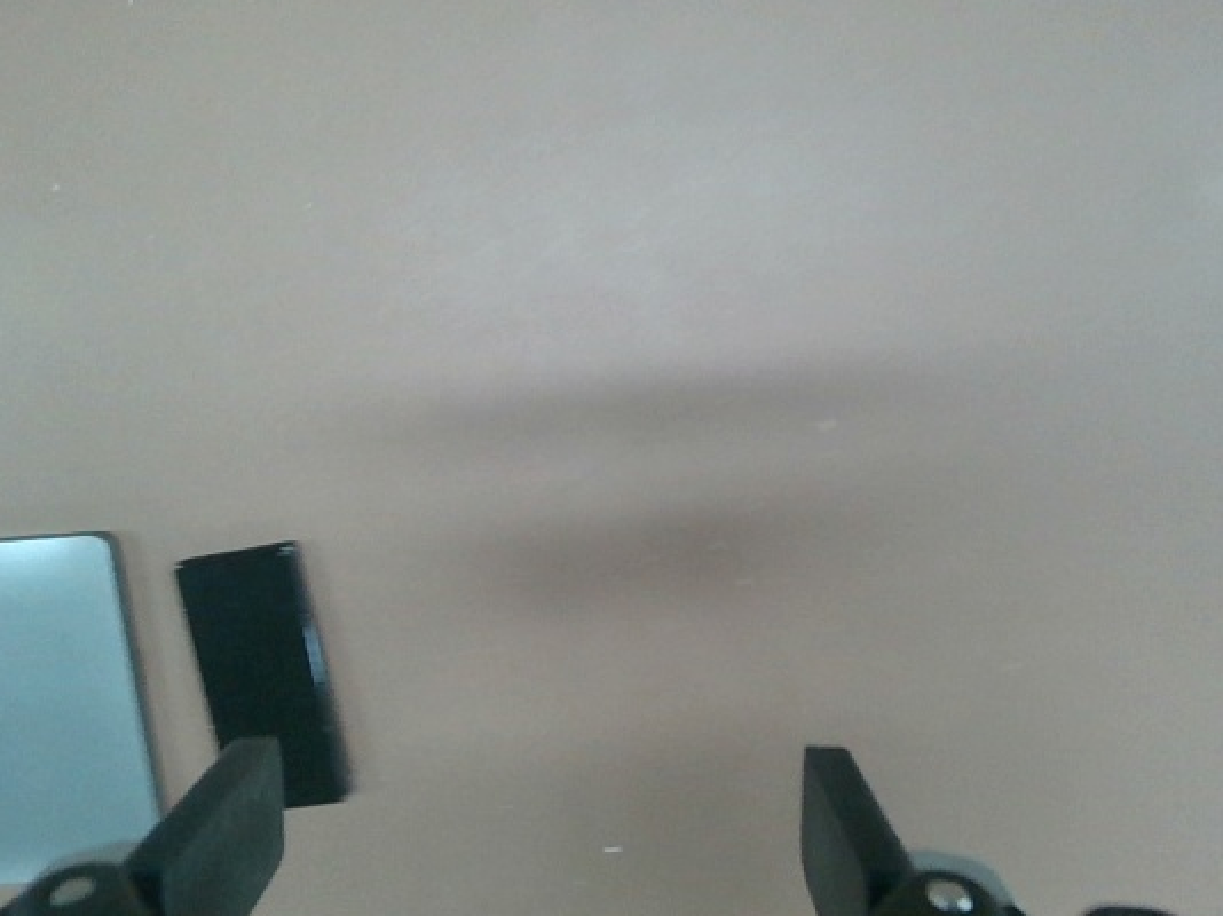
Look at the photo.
<question>Does the black phone have a width above 4 cm?</question>
<answer>Yes</answer>
<question>Which way, left or right, should the laptop be dragged across the image to reach the black phone?</question>
<answer>Right</answer>
<question>With the black phone as the fixed target, is the laptop moved down or up in the image?</question>
<answer>Up</answer>
